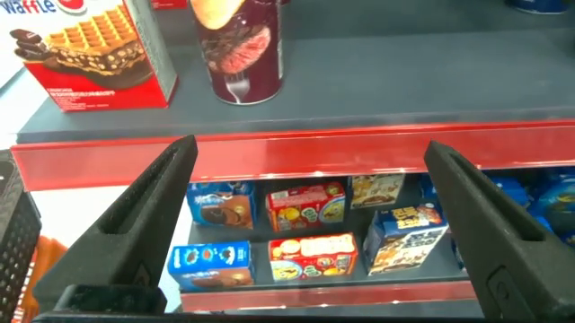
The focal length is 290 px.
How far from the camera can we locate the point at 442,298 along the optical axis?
1.711 ft

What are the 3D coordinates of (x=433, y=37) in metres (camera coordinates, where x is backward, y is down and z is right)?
(-0.305, -0.134, 0.153)

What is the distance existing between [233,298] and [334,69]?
411 millimetres

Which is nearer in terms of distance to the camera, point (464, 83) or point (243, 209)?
point (464, 83)

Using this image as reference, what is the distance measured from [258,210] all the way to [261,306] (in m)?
0.175

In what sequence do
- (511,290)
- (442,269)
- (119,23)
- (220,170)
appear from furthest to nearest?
(442,269)
(220,170)
(119,23)
(511,290)

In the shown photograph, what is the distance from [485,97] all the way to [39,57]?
0.344m

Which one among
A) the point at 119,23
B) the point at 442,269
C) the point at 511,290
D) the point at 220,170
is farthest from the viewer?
the point at 442,269

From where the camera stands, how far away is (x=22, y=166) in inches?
9.02

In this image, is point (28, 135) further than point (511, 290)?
Yes

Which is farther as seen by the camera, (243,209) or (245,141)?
(243,209)

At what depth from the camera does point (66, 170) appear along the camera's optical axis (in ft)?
0.763

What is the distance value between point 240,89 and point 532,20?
1.116 ft

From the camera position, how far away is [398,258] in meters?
0.474

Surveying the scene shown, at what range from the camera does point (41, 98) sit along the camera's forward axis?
0.847ft

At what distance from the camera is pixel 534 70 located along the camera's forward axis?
0.869 ft

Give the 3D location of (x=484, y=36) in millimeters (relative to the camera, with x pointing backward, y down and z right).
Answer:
(-304, -135, 207)

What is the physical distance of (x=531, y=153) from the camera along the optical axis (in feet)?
0.778

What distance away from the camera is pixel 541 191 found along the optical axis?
21.23 inches

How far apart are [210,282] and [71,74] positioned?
36.9 cm

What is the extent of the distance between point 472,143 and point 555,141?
69 millimetres

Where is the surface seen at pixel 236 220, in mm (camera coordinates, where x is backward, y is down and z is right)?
(-559, 105, -95)

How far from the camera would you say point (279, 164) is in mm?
235
